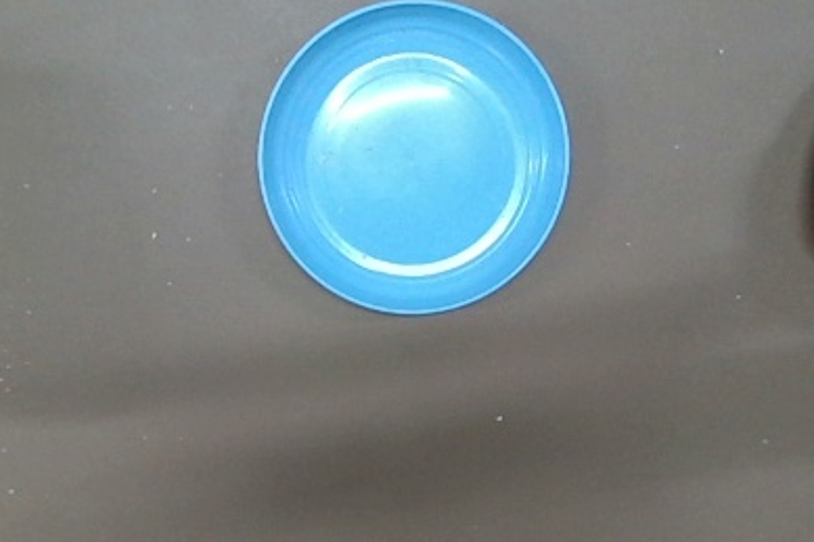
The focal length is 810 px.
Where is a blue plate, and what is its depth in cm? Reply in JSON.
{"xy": [415, 143], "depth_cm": 53.1}
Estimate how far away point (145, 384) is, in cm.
56.8
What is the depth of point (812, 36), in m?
0.527
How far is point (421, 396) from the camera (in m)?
0.570
